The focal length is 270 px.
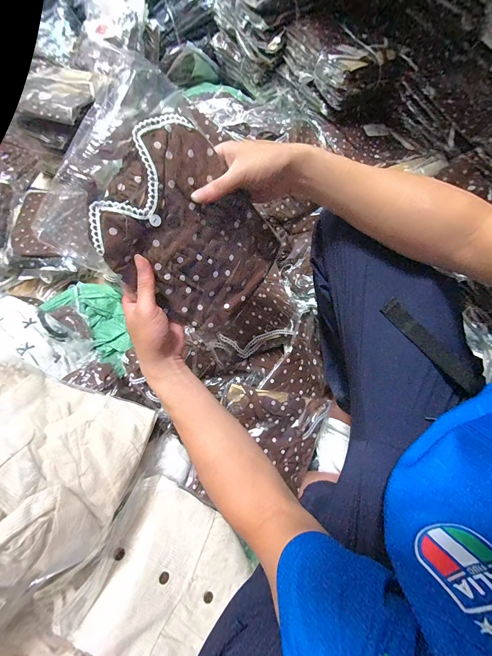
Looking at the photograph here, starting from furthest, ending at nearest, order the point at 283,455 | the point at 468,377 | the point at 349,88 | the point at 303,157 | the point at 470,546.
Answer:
1. the point at 349,88
2. the point at 283,455
3. the point at 468,377
4. the point at 303,157
5. the point at 470,546

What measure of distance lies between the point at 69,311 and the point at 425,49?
138.8 cm

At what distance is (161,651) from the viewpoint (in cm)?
40.4

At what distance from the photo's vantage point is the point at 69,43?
50.27 inches

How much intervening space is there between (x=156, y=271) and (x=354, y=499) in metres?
0.370

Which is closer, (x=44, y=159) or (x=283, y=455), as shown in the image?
(x=283, y=455)

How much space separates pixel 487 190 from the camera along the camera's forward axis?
23.25 inches

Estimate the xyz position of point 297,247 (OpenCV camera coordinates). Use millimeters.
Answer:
(134, -210, 707)

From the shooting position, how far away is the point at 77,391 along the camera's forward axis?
1.513 feet

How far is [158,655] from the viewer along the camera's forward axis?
0.401 meters

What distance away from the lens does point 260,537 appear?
0.301 meters

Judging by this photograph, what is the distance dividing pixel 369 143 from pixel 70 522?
110.7cm

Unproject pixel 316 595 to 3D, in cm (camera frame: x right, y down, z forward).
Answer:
(6.0, 22.6, 23.0)

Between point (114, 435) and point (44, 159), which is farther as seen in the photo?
point (44, 159)

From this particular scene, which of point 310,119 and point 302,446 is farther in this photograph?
point 310,119

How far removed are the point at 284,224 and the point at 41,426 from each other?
0.635 metres

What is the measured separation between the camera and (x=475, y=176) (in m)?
0.614

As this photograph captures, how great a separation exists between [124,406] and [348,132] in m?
0.962

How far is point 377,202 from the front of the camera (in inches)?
13.09

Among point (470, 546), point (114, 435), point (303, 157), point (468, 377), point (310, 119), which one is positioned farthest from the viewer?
point (310, 119)

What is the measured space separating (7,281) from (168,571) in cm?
101.9

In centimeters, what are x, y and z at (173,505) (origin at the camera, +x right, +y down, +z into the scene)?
(-13.0, 31.8, 48.8)

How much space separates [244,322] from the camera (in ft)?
1.810
